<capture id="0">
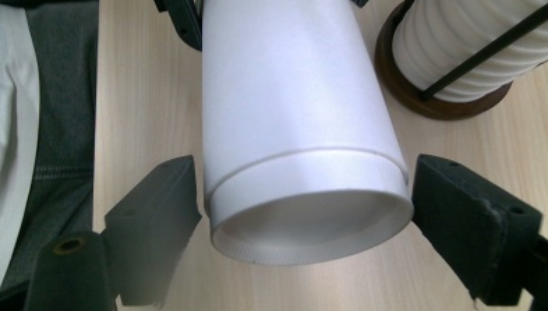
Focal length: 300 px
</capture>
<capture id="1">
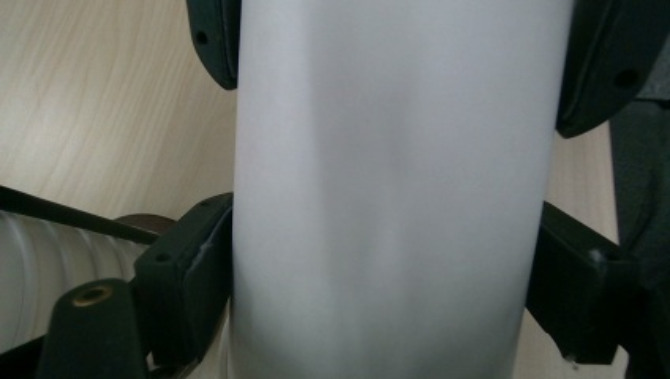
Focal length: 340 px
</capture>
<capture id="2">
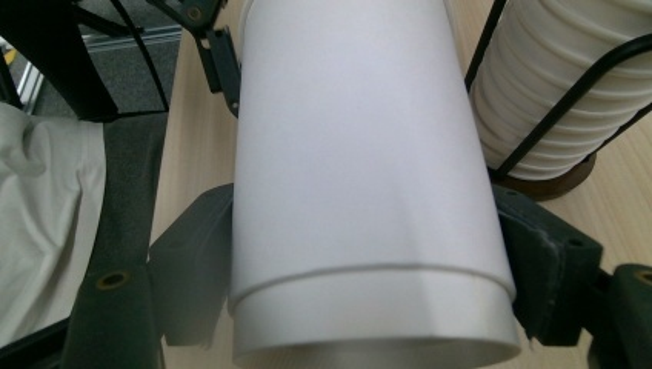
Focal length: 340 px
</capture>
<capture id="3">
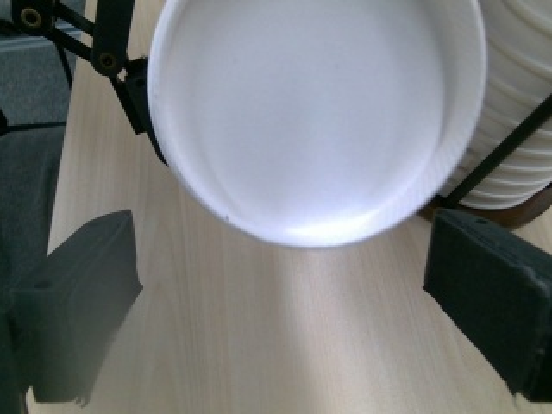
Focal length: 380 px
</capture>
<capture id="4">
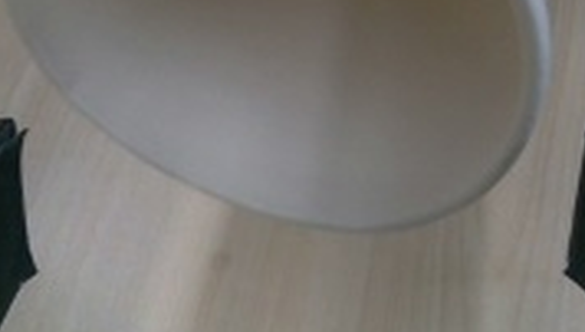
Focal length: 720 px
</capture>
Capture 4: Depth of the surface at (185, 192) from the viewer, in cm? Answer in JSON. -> {"result_cm": 22.2}
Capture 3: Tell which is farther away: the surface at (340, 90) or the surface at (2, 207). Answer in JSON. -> {"result": "surface at (2, 207)"}
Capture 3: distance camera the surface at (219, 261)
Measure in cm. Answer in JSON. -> {"result_cm": 22.5}
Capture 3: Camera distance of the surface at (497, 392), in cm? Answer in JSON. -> {"result_cm": 20.0}
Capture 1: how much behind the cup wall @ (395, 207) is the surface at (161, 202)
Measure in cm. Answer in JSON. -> {"result_cm": 17.6}
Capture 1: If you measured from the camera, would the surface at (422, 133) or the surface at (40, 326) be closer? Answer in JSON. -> {"result": "surface at (422, 133)"}
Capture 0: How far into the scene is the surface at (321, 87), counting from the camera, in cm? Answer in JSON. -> {"result_cm": 7.4}
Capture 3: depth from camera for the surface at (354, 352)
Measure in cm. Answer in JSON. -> {"result_cm": 20.6}
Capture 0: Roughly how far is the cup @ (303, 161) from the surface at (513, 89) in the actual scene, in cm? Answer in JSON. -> {"result_cm": 26.2}
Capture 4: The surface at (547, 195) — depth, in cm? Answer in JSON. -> {"result_cm": 23.5}
